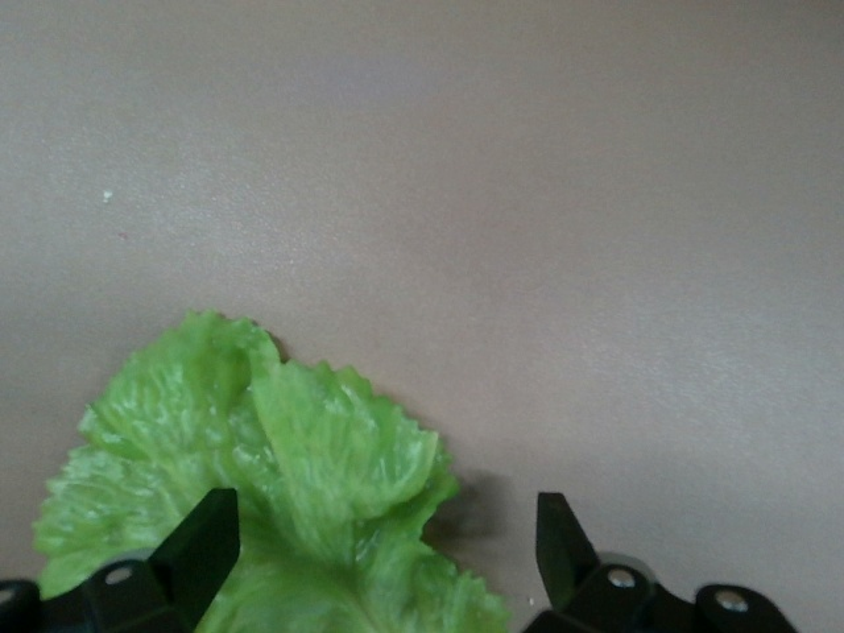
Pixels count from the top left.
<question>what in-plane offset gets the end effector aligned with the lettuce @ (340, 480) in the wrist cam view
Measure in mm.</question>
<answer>left 13 millimeters, then up 18 millimeters</answer>
